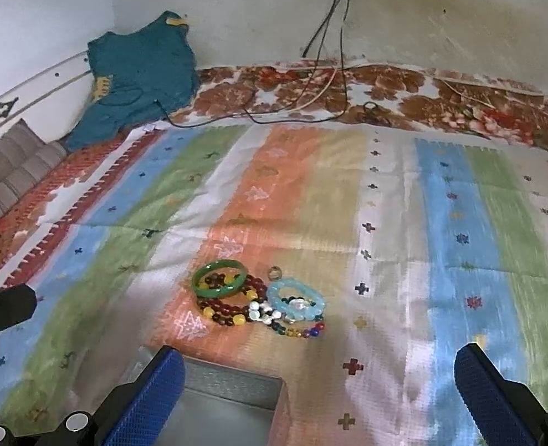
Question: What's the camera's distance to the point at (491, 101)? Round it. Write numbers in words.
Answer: Seventy-six centimetres

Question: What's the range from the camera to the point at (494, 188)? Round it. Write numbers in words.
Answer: Fifty-three centimetres

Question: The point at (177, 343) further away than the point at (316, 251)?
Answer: No

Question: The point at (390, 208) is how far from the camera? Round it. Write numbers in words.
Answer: Fifty centimetres

